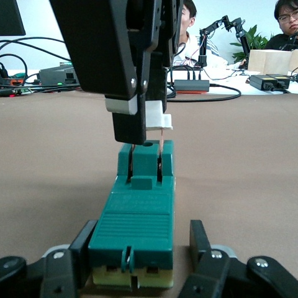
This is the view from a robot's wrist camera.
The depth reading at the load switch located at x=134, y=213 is 14.6 centimetres.
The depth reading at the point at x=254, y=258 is 10.5 centimetres.
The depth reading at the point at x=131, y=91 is 13.6 centimetres.
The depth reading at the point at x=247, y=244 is 15.5 centimetres.
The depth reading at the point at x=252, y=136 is 32.8 centimetres.
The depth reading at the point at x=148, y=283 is 12.9 centimetres.
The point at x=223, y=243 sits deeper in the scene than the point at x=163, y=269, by 3.3 centimetres.
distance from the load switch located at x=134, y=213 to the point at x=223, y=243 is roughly 6.5 centimetres
